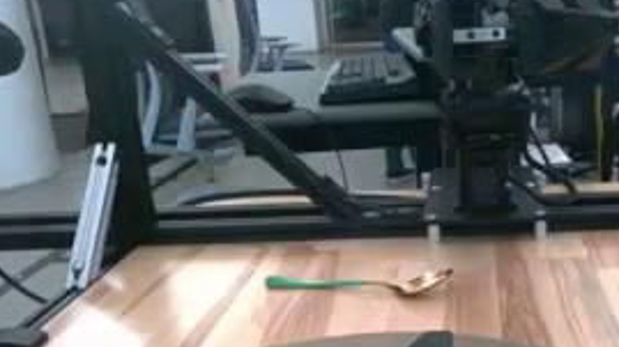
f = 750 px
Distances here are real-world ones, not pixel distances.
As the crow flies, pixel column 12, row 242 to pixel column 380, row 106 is 54.7 centimeters.
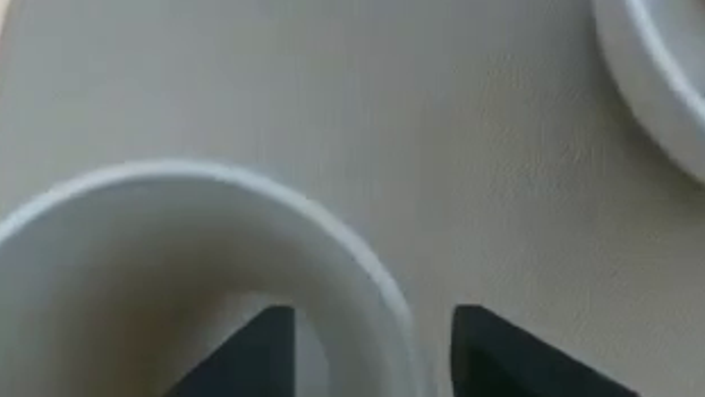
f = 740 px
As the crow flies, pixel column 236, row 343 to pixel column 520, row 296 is 15.1 centimeters.
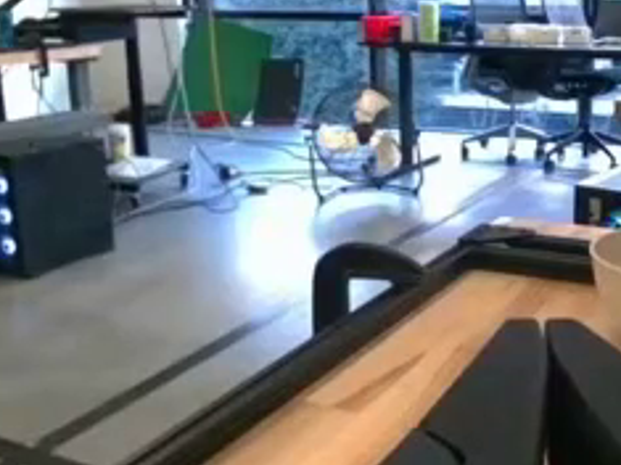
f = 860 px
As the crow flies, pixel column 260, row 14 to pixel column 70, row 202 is 250.5 centimeters.
